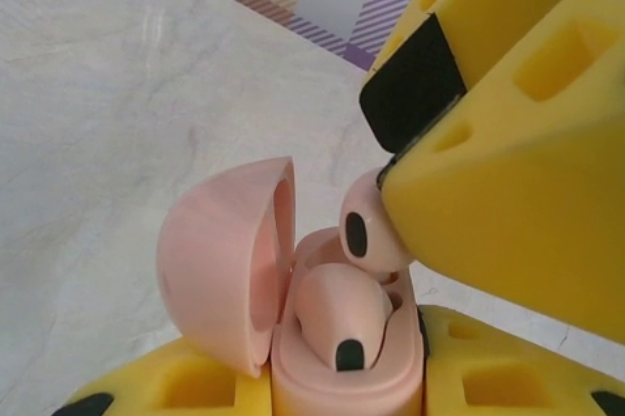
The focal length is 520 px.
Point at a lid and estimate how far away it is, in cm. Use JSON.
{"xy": [225, 247], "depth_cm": 6.7}
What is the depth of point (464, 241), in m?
0.06
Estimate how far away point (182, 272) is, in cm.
6.7
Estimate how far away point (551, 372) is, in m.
0.07
